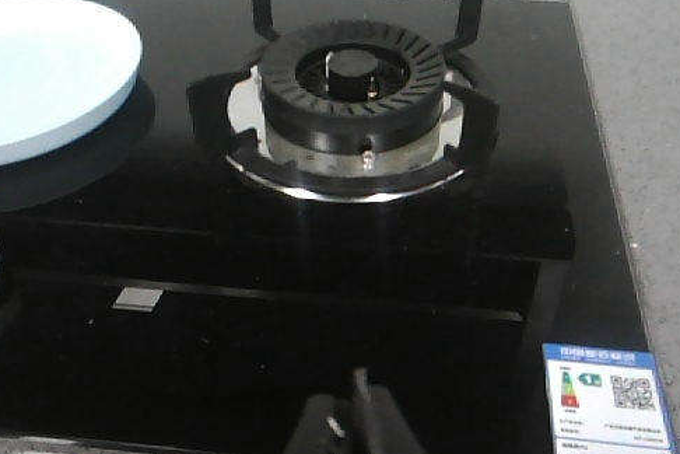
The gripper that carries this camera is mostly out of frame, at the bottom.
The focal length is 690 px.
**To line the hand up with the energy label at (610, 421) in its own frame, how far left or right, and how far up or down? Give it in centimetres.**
Right: 10.3cm / down: 8.4cm

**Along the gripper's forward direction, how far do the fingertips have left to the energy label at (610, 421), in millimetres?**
133mm

